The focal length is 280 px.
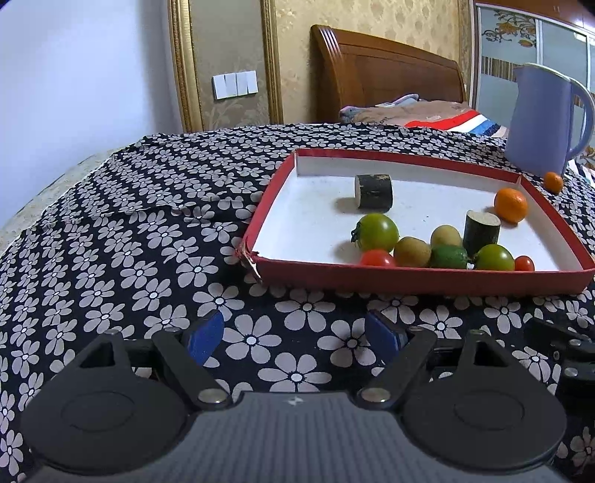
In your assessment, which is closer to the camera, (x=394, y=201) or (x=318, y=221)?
(x=318, y=221)

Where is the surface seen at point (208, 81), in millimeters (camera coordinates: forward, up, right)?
(806, 572, -298)

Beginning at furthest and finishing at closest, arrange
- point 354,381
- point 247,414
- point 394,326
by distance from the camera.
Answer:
1. point 354,381
2. point 394,326
3. point 247,414

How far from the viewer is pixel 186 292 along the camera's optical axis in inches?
7.78

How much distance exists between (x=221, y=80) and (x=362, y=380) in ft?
3.278

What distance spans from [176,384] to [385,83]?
1.600 metres

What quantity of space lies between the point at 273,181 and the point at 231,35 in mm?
878

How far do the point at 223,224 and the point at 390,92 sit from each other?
4.788 ft

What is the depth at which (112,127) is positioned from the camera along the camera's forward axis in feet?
2.398

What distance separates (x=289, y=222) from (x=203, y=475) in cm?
23.5

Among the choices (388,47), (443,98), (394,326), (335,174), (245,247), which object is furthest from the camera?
(443,98)

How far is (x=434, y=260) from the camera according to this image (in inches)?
7.18

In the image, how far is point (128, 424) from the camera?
0.142 feet

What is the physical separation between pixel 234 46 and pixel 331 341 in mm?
1027

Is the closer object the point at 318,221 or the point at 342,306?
the point at 342,306

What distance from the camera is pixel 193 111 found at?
32.11 inches

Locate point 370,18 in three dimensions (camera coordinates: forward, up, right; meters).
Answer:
(1.124, 1.285, 0.426)

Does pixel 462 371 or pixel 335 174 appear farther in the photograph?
pixel 335 174

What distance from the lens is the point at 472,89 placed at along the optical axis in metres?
2.254

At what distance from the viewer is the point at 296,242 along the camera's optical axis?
9.39 inches

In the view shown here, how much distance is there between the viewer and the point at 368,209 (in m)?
0.274

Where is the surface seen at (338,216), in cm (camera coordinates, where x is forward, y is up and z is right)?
(26.7, 3.0, 4.2)

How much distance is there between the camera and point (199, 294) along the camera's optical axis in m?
0.196
